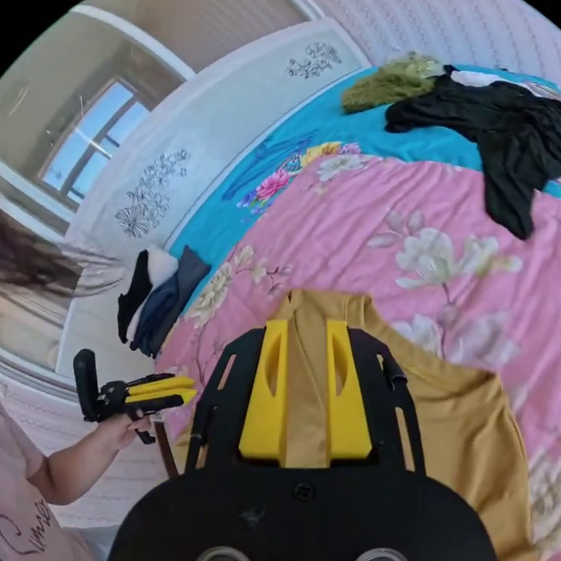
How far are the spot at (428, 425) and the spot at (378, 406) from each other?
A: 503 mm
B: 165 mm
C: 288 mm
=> B
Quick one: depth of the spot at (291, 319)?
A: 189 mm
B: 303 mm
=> B
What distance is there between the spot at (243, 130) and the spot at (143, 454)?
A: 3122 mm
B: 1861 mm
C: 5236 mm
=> B
